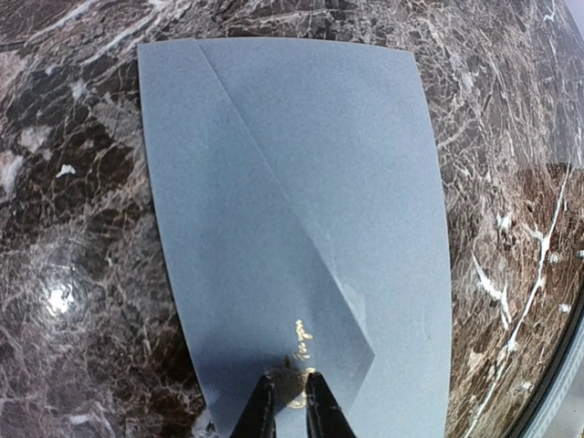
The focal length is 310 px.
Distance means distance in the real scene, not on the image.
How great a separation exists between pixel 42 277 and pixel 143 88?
65 mm

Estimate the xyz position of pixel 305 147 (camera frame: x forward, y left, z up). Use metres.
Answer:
(0.101, -0.007, 0.024)

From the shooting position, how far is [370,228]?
0.110 metres

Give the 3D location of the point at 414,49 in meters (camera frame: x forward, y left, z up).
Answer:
(0.121, -0.060, 0.078)

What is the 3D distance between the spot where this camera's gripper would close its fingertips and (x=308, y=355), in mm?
13

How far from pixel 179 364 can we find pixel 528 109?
0.812 feet

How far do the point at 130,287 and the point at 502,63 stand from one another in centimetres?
23.2

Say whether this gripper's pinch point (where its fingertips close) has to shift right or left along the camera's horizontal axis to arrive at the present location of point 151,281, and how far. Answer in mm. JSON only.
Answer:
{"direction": "left", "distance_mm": 41}

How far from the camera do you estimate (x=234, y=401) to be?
0.305 feet

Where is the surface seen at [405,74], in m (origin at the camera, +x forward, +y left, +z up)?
(0.118, -0.052, 0.062)

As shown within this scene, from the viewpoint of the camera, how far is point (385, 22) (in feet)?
0.378

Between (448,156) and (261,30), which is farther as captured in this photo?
(448,156)

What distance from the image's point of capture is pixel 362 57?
110 millimetres

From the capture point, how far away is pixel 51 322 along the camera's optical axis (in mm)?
74

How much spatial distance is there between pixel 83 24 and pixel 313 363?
141 mm

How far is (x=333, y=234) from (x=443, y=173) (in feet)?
0.206

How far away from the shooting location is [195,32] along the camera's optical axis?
88 mm

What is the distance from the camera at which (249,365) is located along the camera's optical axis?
0.311 ft

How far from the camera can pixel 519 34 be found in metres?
0.166

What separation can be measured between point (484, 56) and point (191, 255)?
0.190 m

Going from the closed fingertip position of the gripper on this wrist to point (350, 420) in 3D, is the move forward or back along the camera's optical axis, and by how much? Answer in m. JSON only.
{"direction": "forward", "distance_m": 0.017}

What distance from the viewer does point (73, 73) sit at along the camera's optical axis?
0.075 meters

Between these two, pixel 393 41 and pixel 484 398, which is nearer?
pixel 393 41

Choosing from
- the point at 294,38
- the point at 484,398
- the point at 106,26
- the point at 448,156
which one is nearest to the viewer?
the point at 106,26

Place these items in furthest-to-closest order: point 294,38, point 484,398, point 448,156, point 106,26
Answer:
point 484,398 > point 448,156 > point 294,38 > point 106,26

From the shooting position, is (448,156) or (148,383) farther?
(448,156)

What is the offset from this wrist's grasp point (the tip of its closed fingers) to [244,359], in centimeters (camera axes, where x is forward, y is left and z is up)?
(0.2, 1.5, 0.9)
